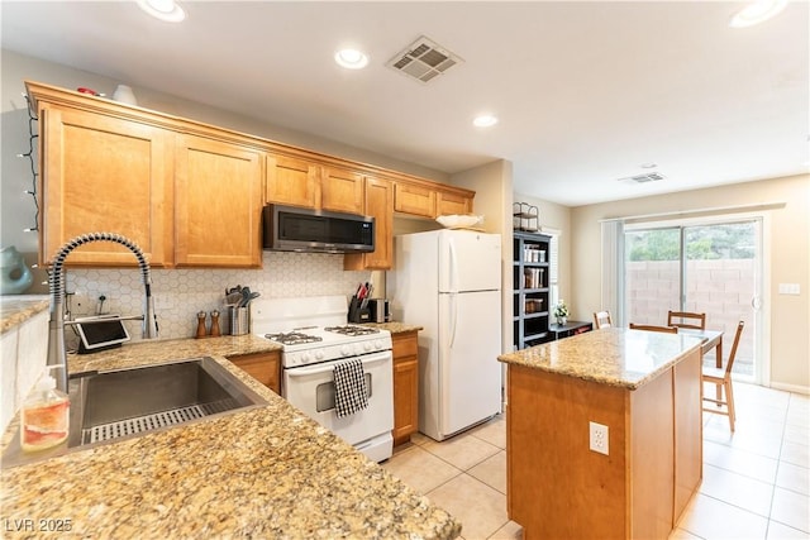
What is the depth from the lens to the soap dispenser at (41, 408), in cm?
80.8
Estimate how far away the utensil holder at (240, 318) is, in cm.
244.9
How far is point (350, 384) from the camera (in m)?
2.33
